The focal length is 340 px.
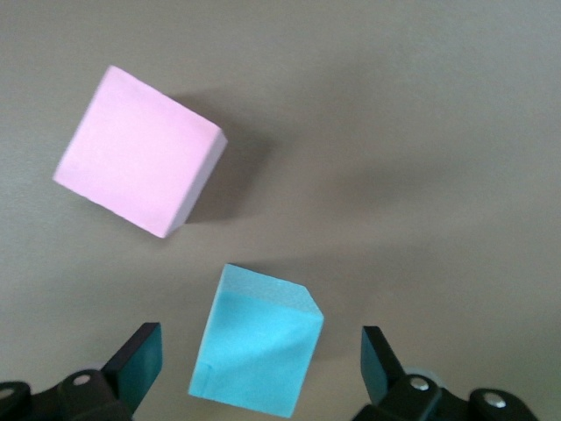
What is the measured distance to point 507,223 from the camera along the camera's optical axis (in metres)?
0.252

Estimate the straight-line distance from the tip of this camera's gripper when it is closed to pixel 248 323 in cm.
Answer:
1.7

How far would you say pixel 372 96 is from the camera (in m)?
0.233

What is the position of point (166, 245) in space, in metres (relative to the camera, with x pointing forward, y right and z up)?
(0.228, -0.078, -0.021)

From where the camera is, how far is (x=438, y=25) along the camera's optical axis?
23.3 cm

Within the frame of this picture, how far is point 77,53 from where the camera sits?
21.2 centimetres

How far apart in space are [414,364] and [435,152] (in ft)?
0.520

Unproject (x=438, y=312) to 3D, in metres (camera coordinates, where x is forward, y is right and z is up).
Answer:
(0.253, 0.116, -0.074)

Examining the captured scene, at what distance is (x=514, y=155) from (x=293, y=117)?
16.6 centimetres

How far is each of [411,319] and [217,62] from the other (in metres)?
0.227

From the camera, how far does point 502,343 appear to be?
261 mm

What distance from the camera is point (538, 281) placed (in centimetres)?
25.9

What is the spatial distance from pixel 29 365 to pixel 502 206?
35.1cm

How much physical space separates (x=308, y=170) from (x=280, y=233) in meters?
0.047

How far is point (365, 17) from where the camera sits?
0.228 m

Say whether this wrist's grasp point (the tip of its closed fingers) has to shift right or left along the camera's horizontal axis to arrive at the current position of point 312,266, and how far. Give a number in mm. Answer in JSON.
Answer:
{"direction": "right", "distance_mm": 31}

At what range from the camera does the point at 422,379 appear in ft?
0.346

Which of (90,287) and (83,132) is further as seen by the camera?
(90,287)

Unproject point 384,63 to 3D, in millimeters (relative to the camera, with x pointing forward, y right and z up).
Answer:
(232, 69, 103)

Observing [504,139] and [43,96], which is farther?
[504,139]

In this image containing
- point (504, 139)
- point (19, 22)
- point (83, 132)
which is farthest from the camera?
point (504, 139)

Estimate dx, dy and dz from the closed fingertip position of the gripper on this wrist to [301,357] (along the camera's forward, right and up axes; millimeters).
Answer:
(17, 20, -14)

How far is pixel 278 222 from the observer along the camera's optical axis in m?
0.234

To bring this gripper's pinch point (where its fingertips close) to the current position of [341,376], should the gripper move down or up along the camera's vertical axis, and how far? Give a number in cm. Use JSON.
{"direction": "down", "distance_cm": 5.8}

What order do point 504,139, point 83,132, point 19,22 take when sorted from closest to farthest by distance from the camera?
point 83,132, point 19,22, point 504,139

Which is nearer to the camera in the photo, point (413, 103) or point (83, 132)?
point (83, 132)
